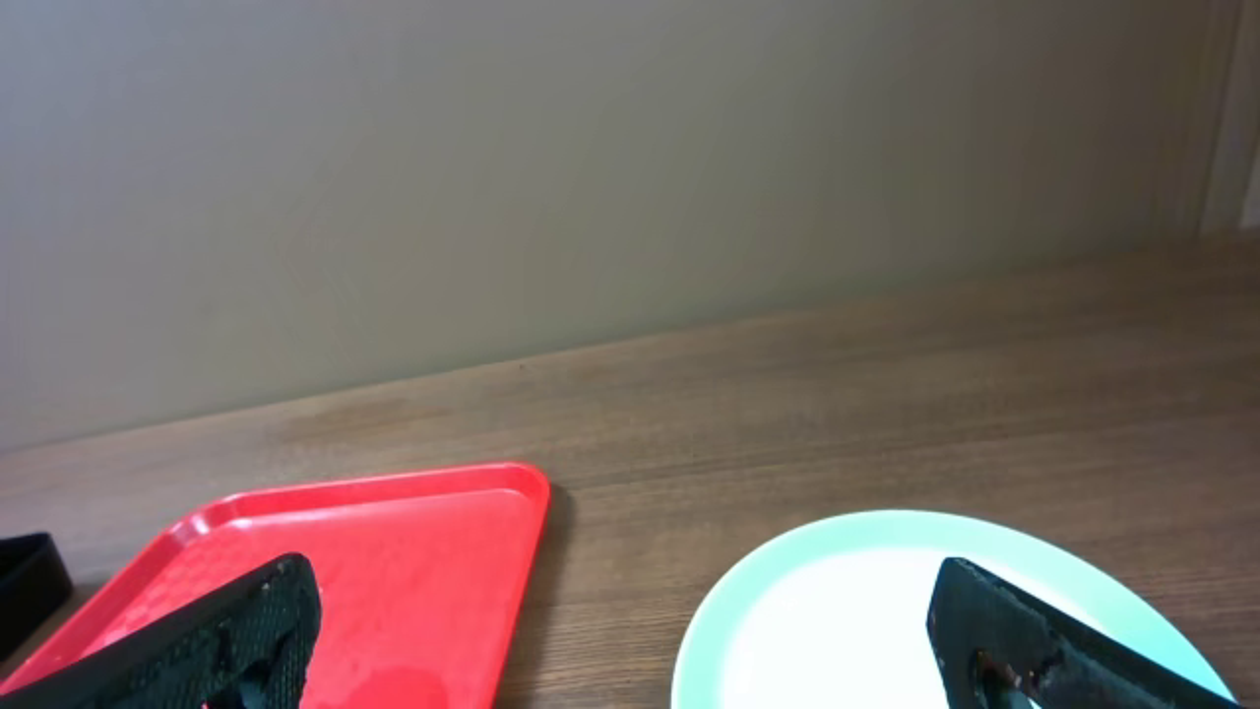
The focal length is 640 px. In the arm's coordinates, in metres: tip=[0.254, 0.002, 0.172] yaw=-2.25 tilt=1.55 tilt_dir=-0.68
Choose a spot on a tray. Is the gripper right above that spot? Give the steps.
Tray: pixel (418, 540)
Where the gripper would land: below the image
Offset right in the image ≈ -0.175 m
Offset up in the image ≈ 0.250 m
Image right, in the arm's axes = (cos(yaw), sin(yaw)) = (cos(-2.25), sin(-2.25)) = (-0.628, -0.778)
Image up, in the arm's axes = (-sin(yaw), cos(yaw)) = (0.778, -0.628)
Move = offset right * image right + offset up * image up = -0.175 * (-0.628, -0.778) + 0.250 * (0.778, -0.628) = (0.304, -0.021) m
Target = tip + move = (0.254, 0.002) + (0.304, -0.021) = (0.558, -0.019) m
Length of the move = sqrt(0.304^2 + (-0.021)^2) = 0.305 m
Lined up (within 0.02 m)? 0.305 >= 0.02, so no
